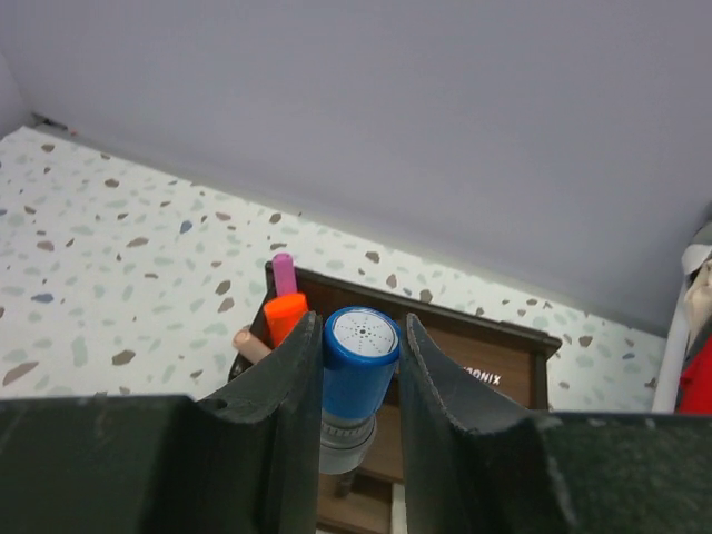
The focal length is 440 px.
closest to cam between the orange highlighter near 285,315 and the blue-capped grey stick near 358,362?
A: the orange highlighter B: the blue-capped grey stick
B

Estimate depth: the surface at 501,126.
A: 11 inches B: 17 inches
B

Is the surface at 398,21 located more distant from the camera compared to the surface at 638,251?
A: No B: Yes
A

